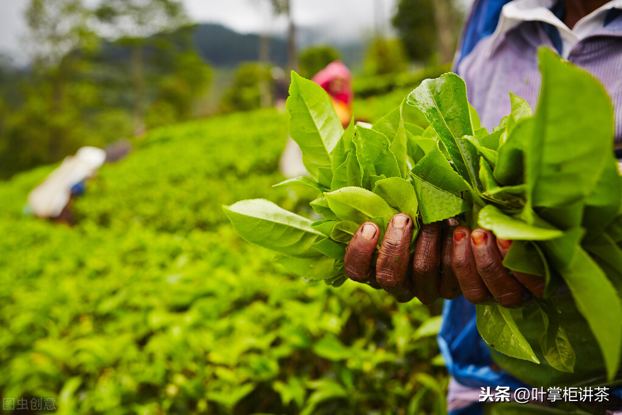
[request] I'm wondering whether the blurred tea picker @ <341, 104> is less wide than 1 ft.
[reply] no
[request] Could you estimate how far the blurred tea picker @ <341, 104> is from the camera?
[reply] 9.6 ft
